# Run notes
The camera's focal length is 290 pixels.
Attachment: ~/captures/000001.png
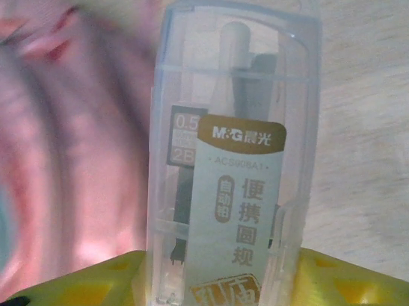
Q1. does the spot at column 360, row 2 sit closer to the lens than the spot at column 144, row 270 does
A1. No.

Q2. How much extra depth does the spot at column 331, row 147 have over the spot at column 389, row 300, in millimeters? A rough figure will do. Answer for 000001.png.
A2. 169 mm.

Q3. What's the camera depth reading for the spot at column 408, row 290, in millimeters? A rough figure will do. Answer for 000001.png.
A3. 62 mm.

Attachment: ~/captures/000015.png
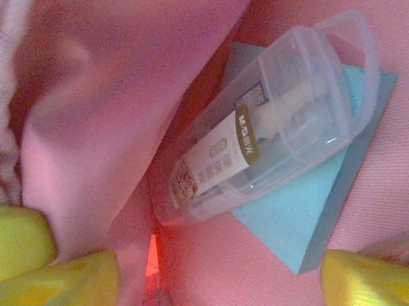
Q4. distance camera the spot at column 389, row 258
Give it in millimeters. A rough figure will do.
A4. 83 mm.

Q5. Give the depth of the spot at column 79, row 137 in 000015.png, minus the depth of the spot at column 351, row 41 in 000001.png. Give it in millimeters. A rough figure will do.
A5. -141 mm.

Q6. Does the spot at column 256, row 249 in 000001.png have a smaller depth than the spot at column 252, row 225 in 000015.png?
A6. Yes.

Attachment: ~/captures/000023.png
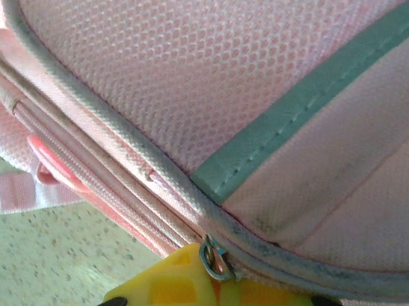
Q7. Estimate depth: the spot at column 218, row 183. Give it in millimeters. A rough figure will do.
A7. 61 mm.

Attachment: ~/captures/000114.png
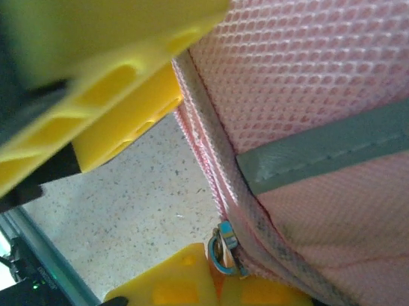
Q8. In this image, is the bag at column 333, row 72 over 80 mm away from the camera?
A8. No.

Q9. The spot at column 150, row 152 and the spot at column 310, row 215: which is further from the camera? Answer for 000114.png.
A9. The spot at column 150, row 152.

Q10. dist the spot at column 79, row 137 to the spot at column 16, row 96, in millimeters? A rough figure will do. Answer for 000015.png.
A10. 17 mm.

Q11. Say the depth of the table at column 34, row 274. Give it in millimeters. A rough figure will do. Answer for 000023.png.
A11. 194 mm.

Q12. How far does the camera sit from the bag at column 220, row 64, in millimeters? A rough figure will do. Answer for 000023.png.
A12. 64 mm.

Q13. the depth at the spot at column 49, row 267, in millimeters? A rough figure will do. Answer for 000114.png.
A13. 393 mm.

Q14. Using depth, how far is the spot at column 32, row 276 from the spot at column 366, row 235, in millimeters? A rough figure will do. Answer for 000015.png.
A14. 95 mm.

